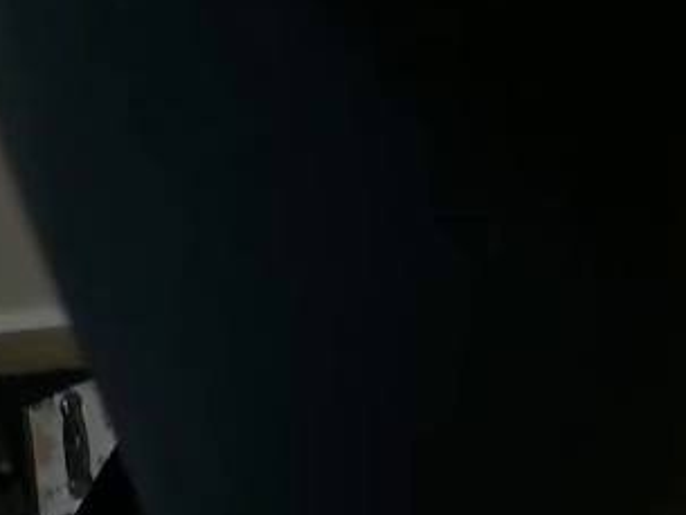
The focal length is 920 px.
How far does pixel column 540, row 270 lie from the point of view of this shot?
0.056 m
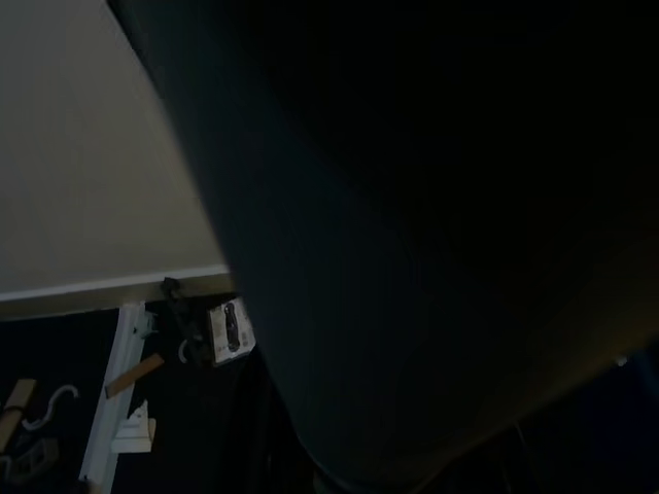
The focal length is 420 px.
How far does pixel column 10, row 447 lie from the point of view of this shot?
0.748 m
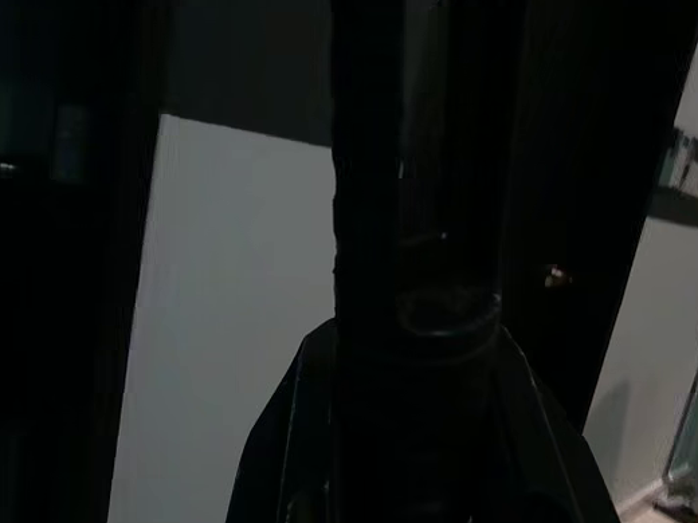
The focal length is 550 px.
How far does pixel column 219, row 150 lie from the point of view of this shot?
0.536 m
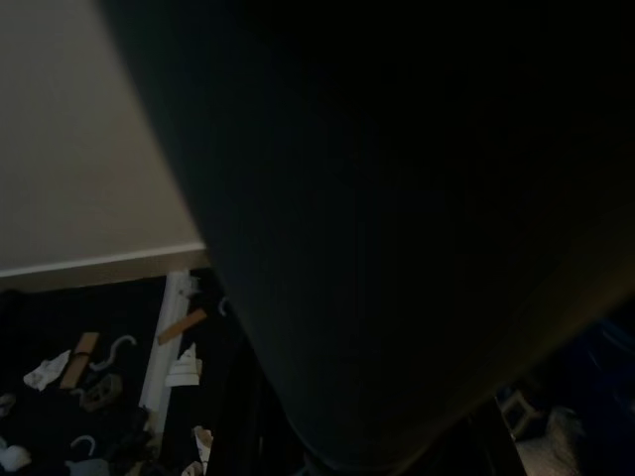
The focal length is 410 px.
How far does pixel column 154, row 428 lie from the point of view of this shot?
0.788 m
